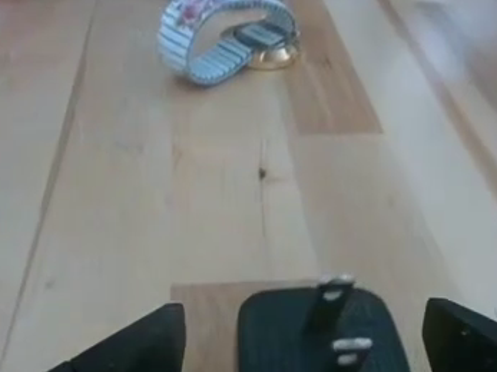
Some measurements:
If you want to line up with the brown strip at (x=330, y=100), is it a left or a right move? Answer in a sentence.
The lateral correction needed for the brown strip at (x=330, y=100) is to the right.
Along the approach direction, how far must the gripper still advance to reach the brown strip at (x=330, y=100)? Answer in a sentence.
The gripper's remaining advance to be level with the brown strip at (x=330, y=100) is 0.126 m.
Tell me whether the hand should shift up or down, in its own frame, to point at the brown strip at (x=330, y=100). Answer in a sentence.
To aim directly at the brown strip at (x=330, y=100), the end effector must shift, in its own frame, up.
